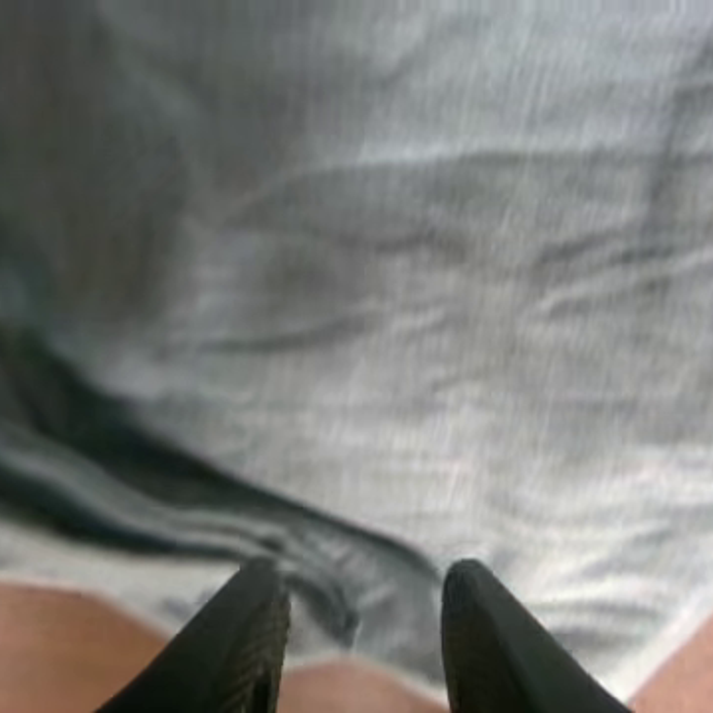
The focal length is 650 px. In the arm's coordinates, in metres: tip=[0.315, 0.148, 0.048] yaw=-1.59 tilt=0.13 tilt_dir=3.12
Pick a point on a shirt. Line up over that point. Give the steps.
Shirt: at (527, 298)
Where the gripper would land: (362, 369)
Error right in the picture ≈ 0.035 m
Error up in the picture ≈ 0.019 m
Picture right, in the arm's axes = (cos(yaw), sin(yaw)) = (cos(-1.59), sin(-1.59)) = (-0.019, -1.000)
Picture up, in the arm's axes = (-sin(yaw), cos(yaw)) = (1.000, -0.019)
Move = error right × picture right + error up × picture up = 0.035 × (-0.019, -1.000) + 0.019 × (1.000, -0.019) = (0.018, -0.035) m
New position = tip + move = (0.315, 0.148) + (0.018, -0.035) = (0.333, 0.113) m
Length of the move = √(0.018² + (-0.035)²) = 0.039 m
Lined up before moving (within 0.02 m)? 0.039 ≥ 0.02, so no
